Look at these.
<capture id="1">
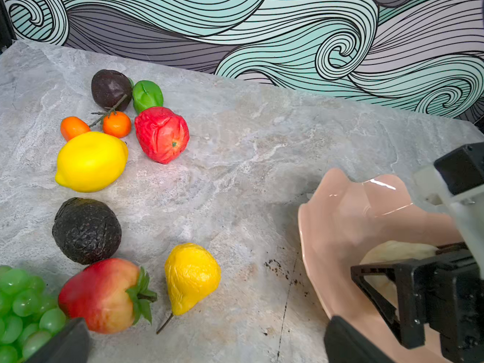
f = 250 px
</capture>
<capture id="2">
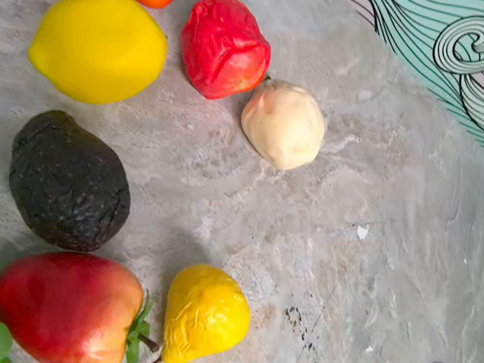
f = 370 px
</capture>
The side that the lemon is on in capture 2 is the left.
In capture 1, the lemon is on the left.
